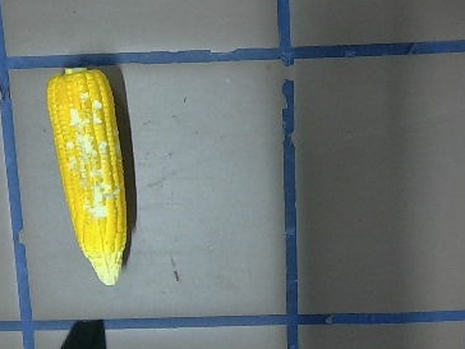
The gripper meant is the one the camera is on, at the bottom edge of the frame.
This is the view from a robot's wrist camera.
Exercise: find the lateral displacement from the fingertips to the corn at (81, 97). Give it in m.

left: 0.132 m

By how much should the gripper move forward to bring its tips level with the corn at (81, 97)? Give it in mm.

295 mm

